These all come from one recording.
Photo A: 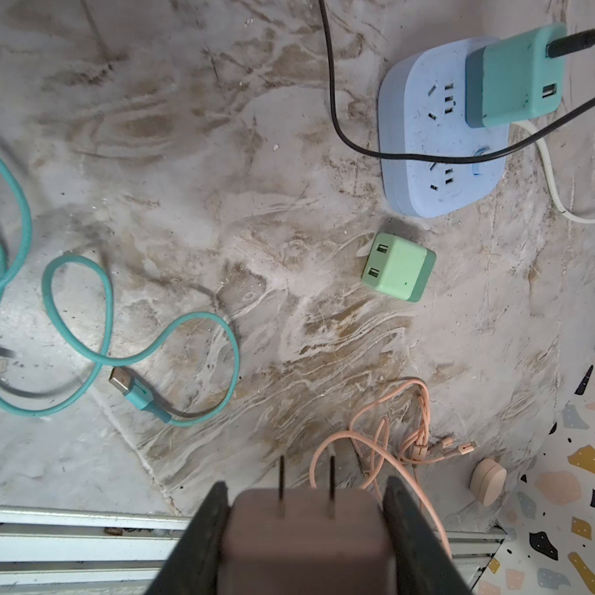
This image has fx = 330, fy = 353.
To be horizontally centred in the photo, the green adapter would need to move left.
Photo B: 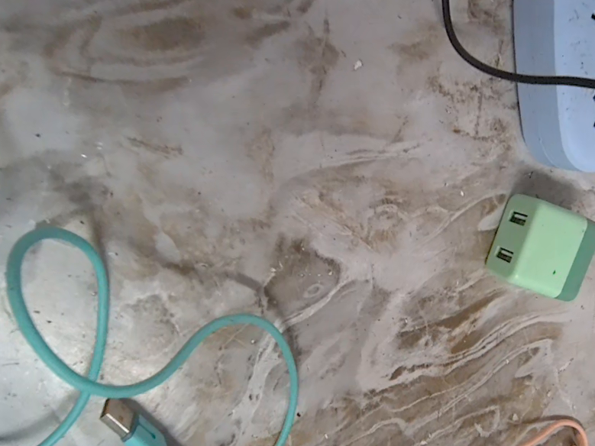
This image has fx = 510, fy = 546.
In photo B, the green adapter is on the right.
